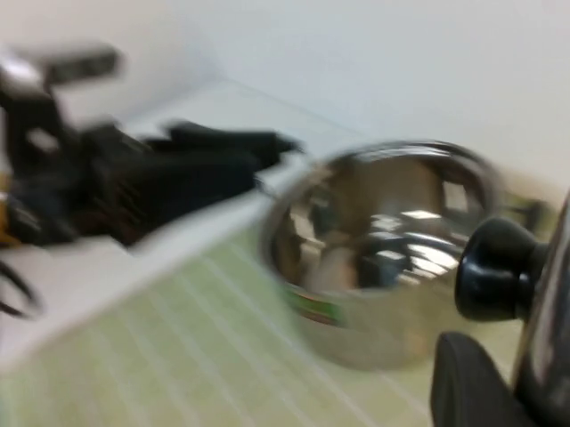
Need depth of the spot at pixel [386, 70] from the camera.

Approx. 0.712m

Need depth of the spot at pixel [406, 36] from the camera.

Approx. 0.646m

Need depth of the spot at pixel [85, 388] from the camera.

Approx. 0.604m

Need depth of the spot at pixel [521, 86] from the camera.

Approx. 0.560m

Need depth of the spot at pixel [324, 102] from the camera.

Approx. 0.883m

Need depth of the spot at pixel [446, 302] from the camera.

Approx. 0.454m

